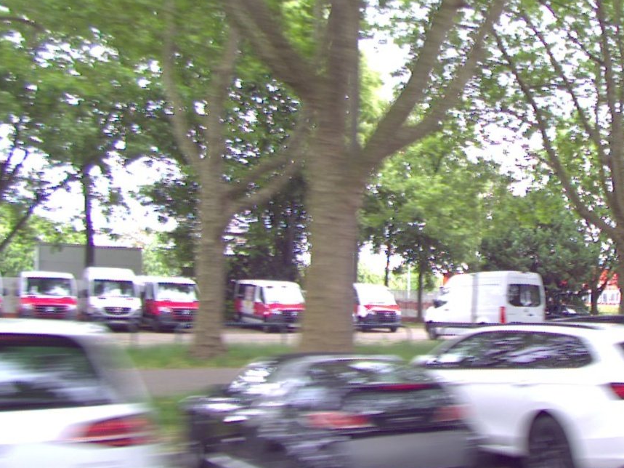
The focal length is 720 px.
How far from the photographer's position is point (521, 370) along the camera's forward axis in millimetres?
6310

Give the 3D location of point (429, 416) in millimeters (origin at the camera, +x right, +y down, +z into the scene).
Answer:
(834, 1236, 4943)

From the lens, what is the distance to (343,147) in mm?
10469

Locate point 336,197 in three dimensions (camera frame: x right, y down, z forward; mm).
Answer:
(369, -503, 10349)

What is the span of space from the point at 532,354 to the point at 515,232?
130 ft

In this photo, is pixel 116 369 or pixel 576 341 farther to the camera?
pixel 576 341

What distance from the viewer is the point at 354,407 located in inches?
189

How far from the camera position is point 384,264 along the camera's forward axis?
1819 inches

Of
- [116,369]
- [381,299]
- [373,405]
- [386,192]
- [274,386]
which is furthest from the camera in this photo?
[386,192]

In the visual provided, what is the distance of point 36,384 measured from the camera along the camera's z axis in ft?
11.7

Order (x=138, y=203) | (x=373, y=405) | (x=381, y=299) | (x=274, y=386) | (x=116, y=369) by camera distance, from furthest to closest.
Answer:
(x=138, y=203) > (x=381, y=299) > (x=274, y=386) > (x=373, y=405) > (x=116, y=369)

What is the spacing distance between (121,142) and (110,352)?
101ft

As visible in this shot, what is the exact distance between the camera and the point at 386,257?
50875 millimetres

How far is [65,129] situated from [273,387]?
2593 centimetres

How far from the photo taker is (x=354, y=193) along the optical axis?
409 inches

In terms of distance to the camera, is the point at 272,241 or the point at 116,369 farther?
the point at 272,241

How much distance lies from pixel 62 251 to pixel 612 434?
1784 inches

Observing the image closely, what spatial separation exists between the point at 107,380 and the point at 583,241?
4788cm

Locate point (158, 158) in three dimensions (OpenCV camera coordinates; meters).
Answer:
(-7.47, -3.55, 37.82)

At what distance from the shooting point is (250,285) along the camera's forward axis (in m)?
35.4

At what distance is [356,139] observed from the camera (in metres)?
10.3

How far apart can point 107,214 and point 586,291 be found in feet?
106

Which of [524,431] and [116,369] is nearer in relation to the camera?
[116,369]
